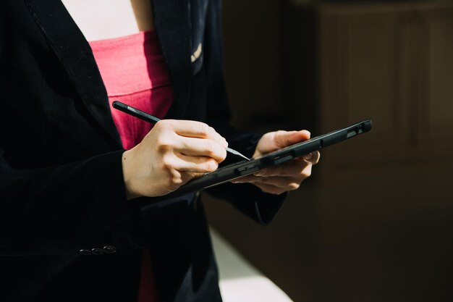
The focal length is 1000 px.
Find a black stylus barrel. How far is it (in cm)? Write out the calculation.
Location: (134, 112)
Endpoints: (112, 103), (158, 121)
Size in pixels = √((158 - 112)² + (121 - 103)²) = 49 px
Real size ≈ 5.4 cm
Distance = focal length × real size / size in pixels = 1000 × 5.4 / 49 = 110.2 cm
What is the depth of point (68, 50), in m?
1.11
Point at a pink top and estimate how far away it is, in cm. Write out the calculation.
Location: (134, 80)
Endpoints: (127, 35), (143, 137)
Size in pixels = √((143 - 127)² + (137 - 35)²) = 103 px
Real size ≈ 12.3 cm
Distance = focal length × real size / size in pixels = 1000 × 12.3 / 103 = 119.4 cm
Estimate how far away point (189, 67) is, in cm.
120.8
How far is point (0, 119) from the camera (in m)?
1.12
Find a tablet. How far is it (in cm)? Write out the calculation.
Location: (271, 158)
Endpoints: (162, 196), (370, 124)
Size in pixels = √((370 - 162)² + (196 - 124)²) = 220 px
Real size ≈ 23.8 cm
Distance = focal length × real size / size in pixels = 1000 × 23.8 / 220 = 108.2 cm
